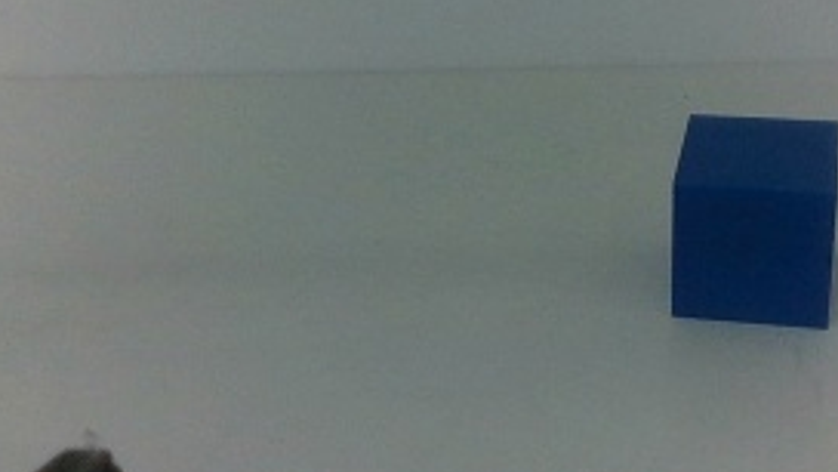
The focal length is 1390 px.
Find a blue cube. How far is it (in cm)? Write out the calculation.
Location: (762, 165)
Edge pixels: (749, 321), (760, 118)
Size in pixels = sqrt((760 - 749)**2 + (321 - 118)**2) = 203 px
Real size ~ 6.8 cm
Distance from the camera = focal length * real size / size in pixels = 1390 * 6.8 / 203 = 46.6 cm
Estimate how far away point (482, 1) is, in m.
0.64
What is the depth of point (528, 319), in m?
0.46
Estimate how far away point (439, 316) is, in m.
0.47
